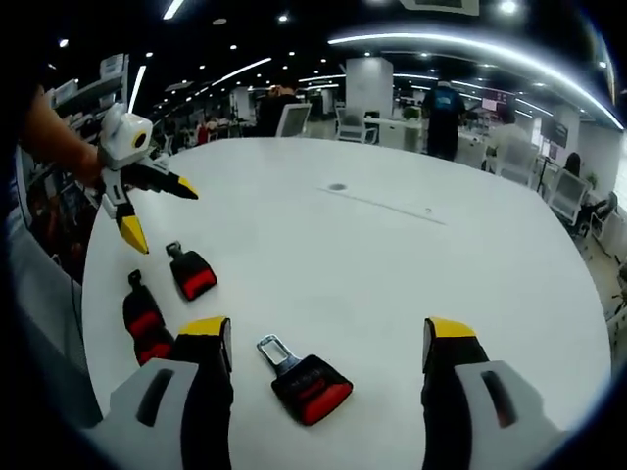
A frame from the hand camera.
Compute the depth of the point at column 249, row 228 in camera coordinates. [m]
0.35 m

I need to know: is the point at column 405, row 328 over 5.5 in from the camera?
yes

